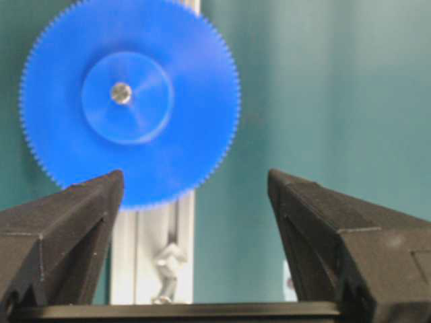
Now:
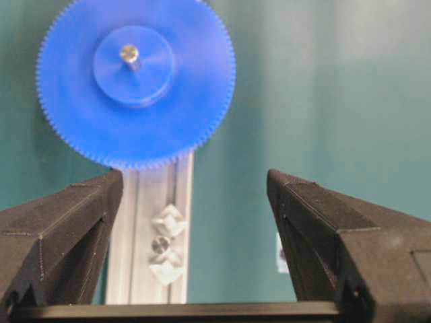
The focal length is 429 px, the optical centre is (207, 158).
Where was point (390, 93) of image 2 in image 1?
[411, 106]
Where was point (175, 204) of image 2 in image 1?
[177, 243]
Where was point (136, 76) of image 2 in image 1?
[129, 111]
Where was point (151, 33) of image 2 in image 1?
[144, 60]
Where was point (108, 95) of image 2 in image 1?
[100, 134]
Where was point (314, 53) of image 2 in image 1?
[328, 61]
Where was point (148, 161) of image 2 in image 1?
[147, 203]
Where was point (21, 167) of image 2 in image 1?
[14, 197]
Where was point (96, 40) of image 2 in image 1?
[83, 67]
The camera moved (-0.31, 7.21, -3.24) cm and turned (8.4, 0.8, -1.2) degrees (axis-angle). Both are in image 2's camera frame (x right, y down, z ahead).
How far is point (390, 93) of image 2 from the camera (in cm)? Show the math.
In image 1: (411, 106)
Lens distortion: small
Without the rotation = (411, 106) rotated by (-8.4, -0.8, 1.2) degrees = (403, 173)
Shift in y = 173 − 93 = 80 px
Pixels from centre = 173 − 158 = 15 px
Depth = (focal length × move down − pixels from centre × move ahead) ÷ shift = (429 × 7.21 − 15 × (-3.24)) ÷ 80 = (3093.09 − (-48.6)) ÷ 80 = 3141.69 ÷ 80 = 39.3 cm
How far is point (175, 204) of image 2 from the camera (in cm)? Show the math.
In image 1: (177, 243)
Lens distortion: small
Without the rotation = (177, 243) rotated by (-8.4, -0.8, 1.2) degrees = (167, 310)
Shift in y = 310 − 204 = 106 px
Pixels from centre = 310 − 158 = 152 px
Depth = (focal length × move down − pixels from centre × move ahead) ÷ shift = (429 × 7.21 − 152 × (-3.24)) ÷ 106 = (3093.09 − (-492.48)) ÷ 106 = 3585.57 ÷ 106 = 33.8 cm
